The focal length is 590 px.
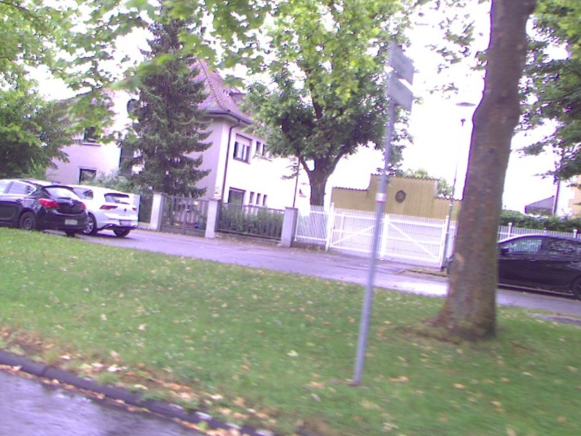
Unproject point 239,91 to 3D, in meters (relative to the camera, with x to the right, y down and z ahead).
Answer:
(-0.53, -1.24, 5.99)

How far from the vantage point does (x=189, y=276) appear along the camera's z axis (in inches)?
392

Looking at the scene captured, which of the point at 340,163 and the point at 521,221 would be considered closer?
the point at 521,221

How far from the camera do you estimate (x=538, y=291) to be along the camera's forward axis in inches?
657

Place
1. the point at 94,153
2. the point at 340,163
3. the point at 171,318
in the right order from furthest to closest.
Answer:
the point at 94,153
the point at 340,163
the point at 171,318

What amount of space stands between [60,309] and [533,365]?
17.8ft

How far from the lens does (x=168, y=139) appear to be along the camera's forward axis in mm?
28317

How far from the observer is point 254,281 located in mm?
10009

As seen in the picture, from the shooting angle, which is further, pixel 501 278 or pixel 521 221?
pixel 521 221

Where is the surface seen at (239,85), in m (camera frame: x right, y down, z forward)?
(-0.53, -1.31, 6.05)

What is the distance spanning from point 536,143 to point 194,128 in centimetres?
1547

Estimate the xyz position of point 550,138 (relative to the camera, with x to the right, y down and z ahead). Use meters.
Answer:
(9.31, -2.74, 22.18)

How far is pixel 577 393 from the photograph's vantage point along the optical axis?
5.85 metres

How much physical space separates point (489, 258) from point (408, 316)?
1309mm

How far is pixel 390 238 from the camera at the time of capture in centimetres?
2222

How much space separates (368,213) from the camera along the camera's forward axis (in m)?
27.6

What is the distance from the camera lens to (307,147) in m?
22.1

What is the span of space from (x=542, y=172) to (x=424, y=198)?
4915 millimetres

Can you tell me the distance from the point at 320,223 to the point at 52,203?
11.2m

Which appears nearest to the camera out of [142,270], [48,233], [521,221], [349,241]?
[142,270]

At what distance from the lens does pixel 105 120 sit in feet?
34.4

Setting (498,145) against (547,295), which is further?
(547,295)

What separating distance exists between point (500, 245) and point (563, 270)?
9.30 meters
